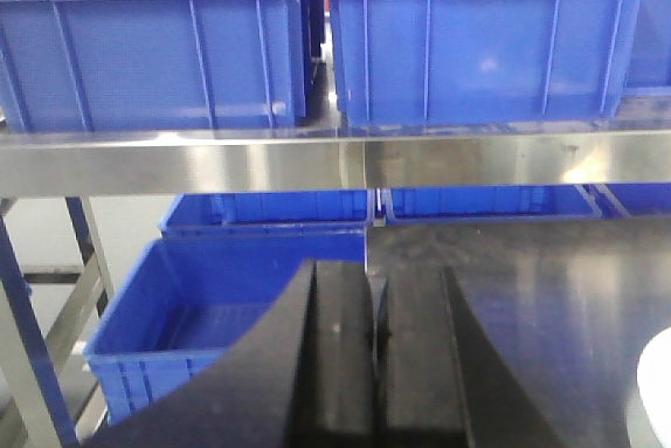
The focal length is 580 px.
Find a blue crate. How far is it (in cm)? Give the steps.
Pixel: (440, 46)
Edge pixels: (334, 36), (633, 33)
Size in pixels = sqrt((633 - 334)**2 + (36 - 33)**2) = 299 px
True size ~ 32.1 cm
Depth = focal length * true size / size in pixels = 580 * 32.1 / 299 = 62.3 cm
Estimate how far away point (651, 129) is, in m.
0.60
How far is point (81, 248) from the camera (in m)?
1.47
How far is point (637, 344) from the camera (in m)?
0.46
